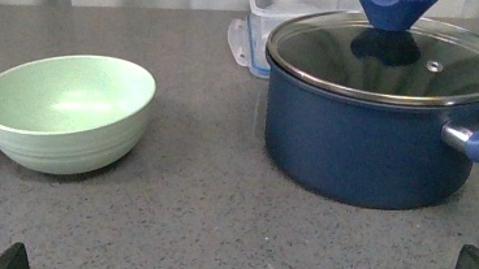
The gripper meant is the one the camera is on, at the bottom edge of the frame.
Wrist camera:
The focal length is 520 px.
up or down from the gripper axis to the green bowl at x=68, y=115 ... down
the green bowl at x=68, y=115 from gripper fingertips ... 0.372 m
